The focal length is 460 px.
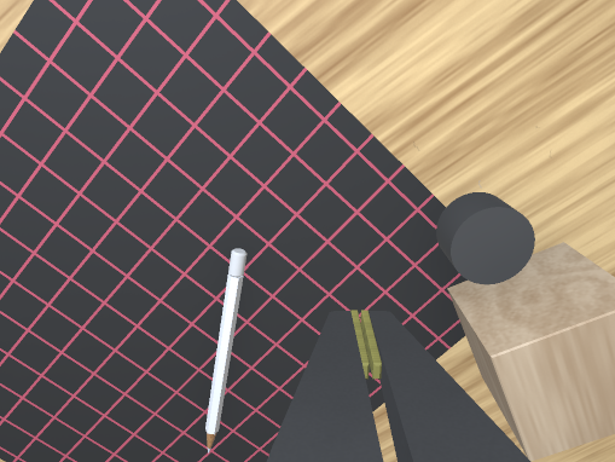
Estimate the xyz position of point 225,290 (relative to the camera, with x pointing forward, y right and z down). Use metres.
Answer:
(0.245, -0.044, 0.032)

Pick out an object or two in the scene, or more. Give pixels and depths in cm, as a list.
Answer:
- pencil (225, 342): 24.8 cm
- cube (563, 351): 18.6 cm
- cylinder (485, 237): 20.9 cm

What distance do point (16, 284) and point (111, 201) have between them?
0.07 meters

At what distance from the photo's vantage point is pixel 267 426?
276mm

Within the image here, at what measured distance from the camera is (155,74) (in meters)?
0.21

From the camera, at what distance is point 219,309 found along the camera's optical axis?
249 millimetres

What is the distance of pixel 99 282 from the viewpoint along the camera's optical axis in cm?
24.3

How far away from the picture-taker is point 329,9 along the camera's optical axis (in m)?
0.20

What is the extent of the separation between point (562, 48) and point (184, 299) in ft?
0.71

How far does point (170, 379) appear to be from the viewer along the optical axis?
26.4 centimetres

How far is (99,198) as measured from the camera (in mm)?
228

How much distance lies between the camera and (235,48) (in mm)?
206

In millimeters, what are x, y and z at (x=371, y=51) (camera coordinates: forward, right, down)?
(207, 28, -79)

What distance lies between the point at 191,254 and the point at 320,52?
0.12m
